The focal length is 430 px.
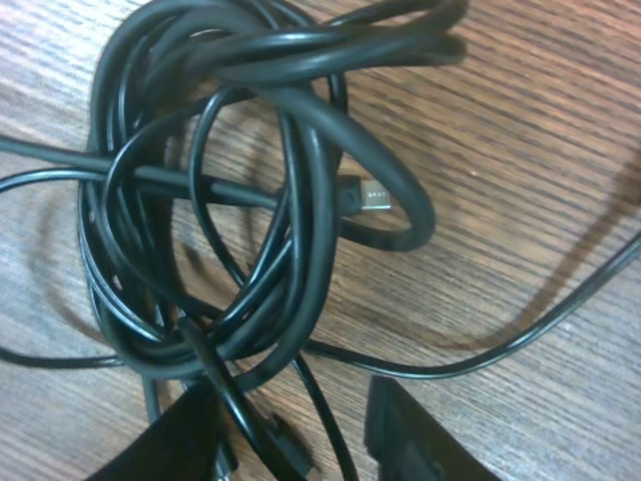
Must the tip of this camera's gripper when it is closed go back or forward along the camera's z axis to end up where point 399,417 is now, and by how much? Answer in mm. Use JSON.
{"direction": "back", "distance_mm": 21}

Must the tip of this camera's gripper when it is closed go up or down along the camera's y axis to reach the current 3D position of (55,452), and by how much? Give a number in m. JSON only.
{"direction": "down", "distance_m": 0.042}

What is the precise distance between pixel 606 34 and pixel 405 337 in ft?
0.287

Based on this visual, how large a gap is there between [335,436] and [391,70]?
0.105 m

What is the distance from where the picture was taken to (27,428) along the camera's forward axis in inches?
5.90

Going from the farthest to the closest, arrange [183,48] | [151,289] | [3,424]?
[3,424] → [151,289] → [183,48]

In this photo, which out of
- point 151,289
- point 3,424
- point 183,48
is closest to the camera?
point 183,48

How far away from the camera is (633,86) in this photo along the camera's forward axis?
102 mm

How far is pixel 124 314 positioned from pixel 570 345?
11.8 cm

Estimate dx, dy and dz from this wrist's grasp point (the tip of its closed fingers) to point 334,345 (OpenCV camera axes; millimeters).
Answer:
(9, -4, 32)

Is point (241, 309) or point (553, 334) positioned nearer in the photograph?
point (241, 309)

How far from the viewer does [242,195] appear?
0.114 metres

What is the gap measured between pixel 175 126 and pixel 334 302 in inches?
2.52

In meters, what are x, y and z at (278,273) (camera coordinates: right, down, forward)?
(-0.009, 0.007, 0.094)

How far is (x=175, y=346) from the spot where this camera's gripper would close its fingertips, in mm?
35

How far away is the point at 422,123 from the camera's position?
11.0 centimetres

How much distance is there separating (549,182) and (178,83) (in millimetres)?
95

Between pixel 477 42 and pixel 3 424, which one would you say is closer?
pixel 477 42

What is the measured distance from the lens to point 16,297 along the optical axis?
0.138 meters

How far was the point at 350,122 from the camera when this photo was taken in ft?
0.233

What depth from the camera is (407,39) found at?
0.068 metres

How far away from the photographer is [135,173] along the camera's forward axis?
109mm

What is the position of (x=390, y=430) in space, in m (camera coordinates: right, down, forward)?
(0.013, 0.035, 0.080)

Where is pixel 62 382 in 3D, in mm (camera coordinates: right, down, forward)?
(-88, 49, 143)

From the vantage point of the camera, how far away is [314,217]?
3.25 inches

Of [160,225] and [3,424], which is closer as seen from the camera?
[160,225]

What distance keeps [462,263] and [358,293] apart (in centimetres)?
2.9
